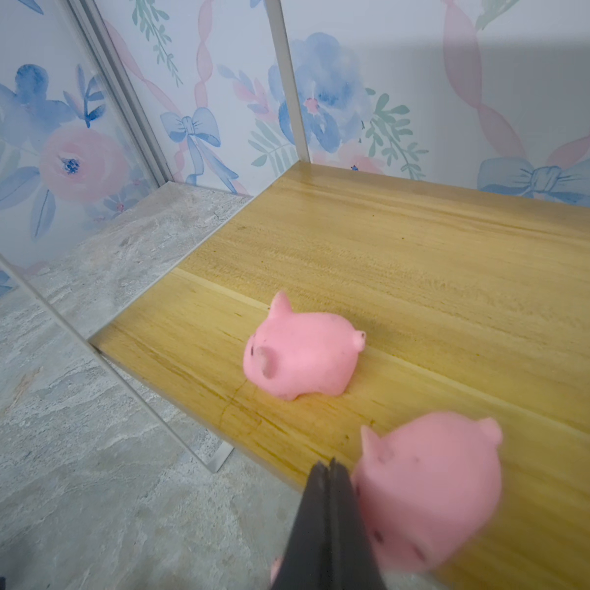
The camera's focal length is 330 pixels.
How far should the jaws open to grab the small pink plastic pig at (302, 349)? 0.04m
